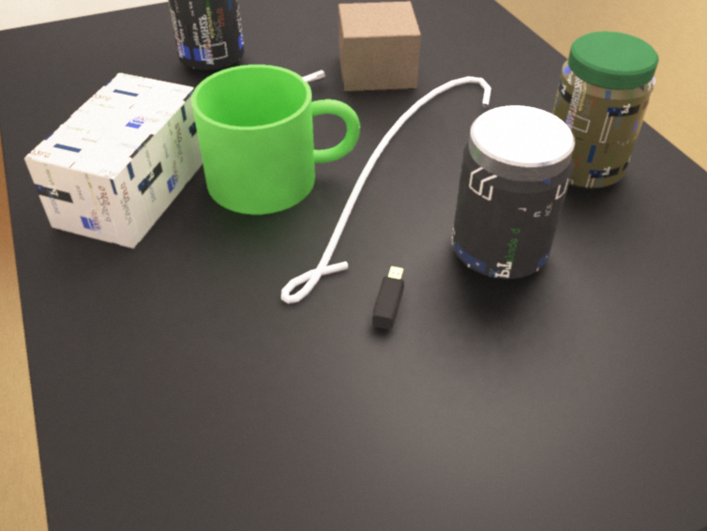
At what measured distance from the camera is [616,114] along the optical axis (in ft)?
1.698

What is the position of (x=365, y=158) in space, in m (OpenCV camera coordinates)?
(0.010, -0.090, 0.602)

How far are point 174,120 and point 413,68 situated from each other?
24.0cm

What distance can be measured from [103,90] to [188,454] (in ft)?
0.984

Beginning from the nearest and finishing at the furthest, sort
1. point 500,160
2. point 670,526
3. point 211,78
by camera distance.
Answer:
point 670,526
point 500,160
point 211,78

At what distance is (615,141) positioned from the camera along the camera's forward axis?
53.5 cm

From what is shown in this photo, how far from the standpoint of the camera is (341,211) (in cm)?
55.4

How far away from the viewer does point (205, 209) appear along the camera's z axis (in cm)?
55.5

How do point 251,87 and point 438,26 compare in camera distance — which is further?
point 438,26

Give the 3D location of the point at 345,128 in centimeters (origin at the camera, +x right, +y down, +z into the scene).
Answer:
(-0.7, -12.2, 63.3)

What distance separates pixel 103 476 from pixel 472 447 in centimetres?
20.7

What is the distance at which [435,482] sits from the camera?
1.296 feet

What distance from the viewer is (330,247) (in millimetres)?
519

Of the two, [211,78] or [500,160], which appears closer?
[500,160]

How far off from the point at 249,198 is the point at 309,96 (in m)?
0.088

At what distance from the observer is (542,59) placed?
2.353ft

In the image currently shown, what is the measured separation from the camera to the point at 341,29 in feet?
2.152

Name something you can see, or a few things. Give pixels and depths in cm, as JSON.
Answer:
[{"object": "box", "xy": [379, 46], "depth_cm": 64.4}, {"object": "jar", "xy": [605, 103], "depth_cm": 51.2}]
